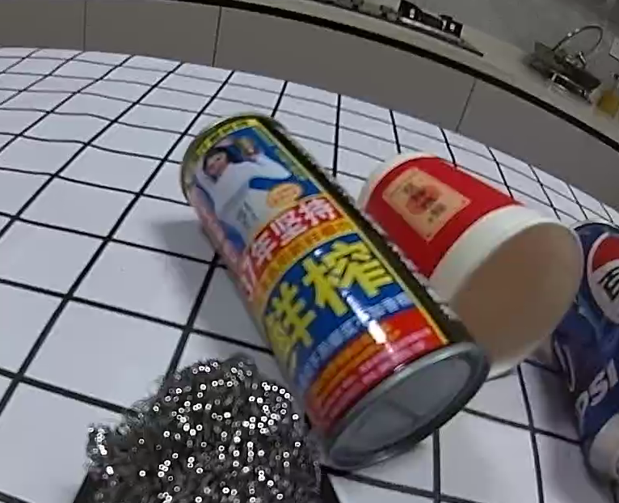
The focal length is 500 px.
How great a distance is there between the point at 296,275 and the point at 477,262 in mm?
59

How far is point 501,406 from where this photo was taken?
0.595 ft

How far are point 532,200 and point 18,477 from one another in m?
0.385

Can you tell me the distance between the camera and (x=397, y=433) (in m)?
0.142

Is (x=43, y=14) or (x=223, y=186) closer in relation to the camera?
(x=223, y=186)

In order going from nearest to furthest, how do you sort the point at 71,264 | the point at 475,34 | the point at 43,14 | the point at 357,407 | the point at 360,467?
the point at 357,407 < the point at 360,467 < the point at 71,264 < the point at 43,14 < the point at 475,34

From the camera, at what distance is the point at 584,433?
0.169 metres

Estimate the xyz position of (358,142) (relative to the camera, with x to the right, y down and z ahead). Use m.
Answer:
(0.036, -0.078, 0.347)

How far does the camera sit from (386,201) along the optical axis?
0.203 meters

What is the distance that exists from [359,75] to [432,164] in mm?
1354

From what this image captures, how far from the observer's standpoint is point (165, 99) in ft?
1.097

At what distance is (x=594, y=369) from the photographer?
0.556ft

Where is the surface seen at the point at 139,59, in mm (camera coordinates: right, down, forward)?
(-142, -180, 408)

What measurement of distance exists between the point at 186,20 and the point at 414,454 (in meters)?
1.512

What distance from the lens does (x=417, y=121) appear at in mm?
427

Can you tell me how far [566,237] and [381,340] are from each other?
9.1 centimetres

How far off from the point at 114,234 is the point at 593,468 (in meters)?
0.226

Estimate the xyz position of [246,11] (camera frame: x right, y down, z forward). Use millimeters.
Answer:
(-150, -729, 1365)

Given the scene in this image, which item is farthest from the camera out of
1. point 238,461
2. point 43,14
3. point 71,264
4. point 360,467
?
point 43,14

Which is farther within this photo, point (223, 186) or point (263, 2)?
point (263, 2)

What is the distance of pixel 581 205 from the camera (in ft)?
1.355

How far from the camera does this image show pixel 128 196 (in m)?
0.225

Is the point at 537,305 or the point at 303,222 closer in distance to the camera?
the point at 303,222
